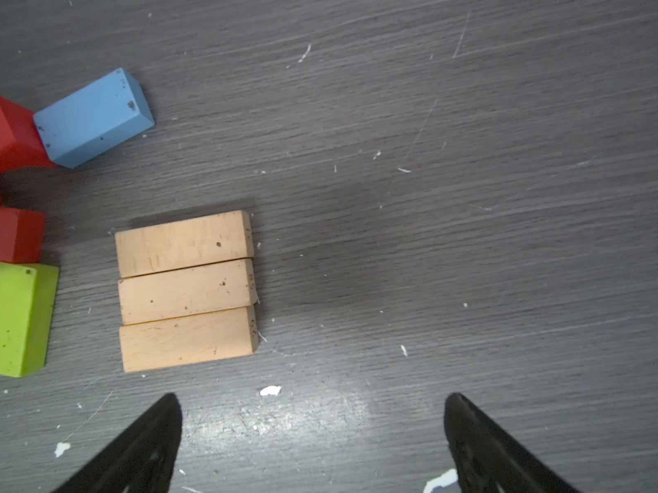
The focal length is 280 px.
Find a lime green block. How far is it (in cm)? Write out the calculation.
Location: (22, 284)
Endpoints: (7, 375), (25, 264)
Apparent size = √((25 - 7)² + (375 - 264)²) = 112 px
Physical size ≈ 6.3 cm
Distance from the camera = focal length × physical size / apparent size = 280 × 6.3 / 112 = 15.8 cm
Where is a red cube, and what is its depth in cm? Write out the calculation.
Location: (11, 228)
Endpoints: (3, 261), (9, 208)
Apparent size = √((9 - 3)² + (261 - 208)²) = 53 px
Physical size ≈ 3.0 cm
Distance from the camera = focal length × physical size / apparent size = 280 × 3.0 / 53 = 15.8 cm
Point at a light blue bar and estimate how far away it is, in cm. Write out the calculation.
Location: (104, 114)
Endpoints: (44, 146), (142, 93)
Apparent size = √((142 - 44)² + (146 - 93)²) = 111 px
Physical size ≈ 6.4 cm
Distance from the camera = focal length × physical size / apparent size = 280 × 6.4 / 111 = 16.1 cm
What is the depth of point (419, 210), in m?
0.157
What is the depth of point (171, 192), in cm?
17.1
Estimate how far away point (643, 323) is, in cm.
14.5
